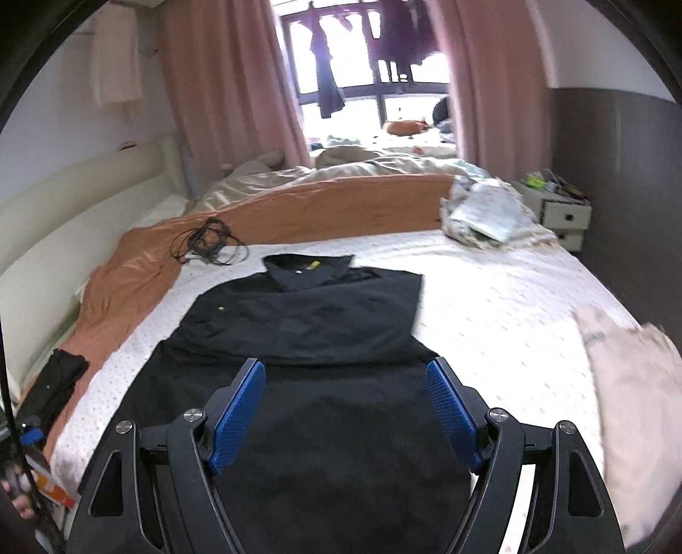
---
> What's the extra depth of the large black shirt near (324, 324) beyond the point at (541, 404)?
19.6 centimetres
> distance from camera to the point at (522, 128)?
106.6 centimetres
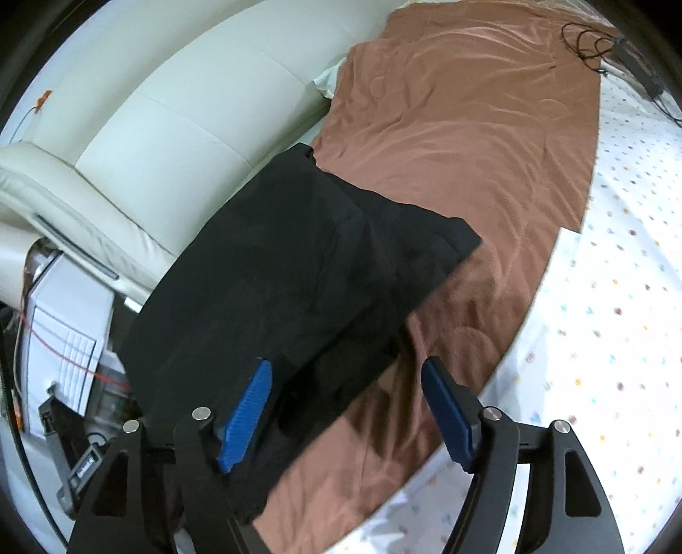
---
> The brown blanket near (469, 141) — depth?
23.3 centimetres
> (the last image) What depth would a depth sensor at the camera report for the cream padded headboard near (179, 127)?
37.1 centimetres
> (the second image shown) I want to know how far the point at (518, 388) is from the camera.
11.7 centimetres
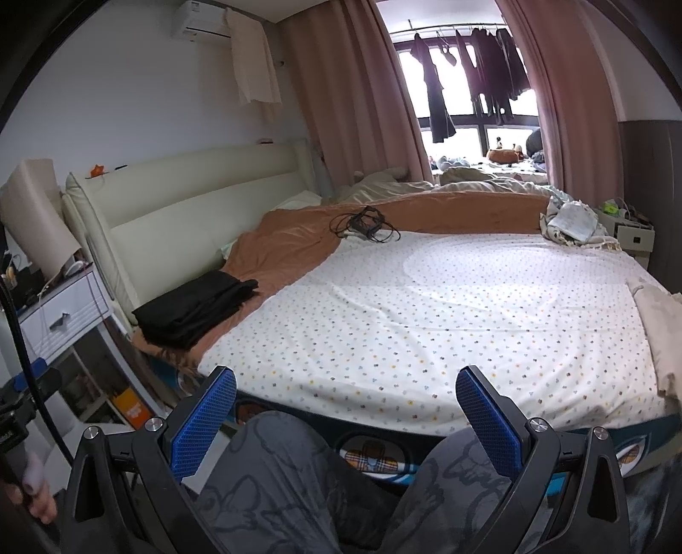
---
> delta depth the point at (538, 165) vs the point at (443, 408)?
113.8 centimetres
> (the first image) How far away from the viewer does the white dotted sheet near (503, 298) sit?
45.8 centimetres
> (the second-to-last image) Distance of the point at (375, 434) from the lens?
14.6 centimetres
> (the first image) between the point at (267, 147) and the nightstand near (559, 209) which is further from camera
The point at (267, 147)
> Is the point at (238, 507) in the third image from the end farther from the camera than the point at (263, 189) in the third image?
No
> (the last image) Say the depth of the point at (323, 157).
185.9 centimetres
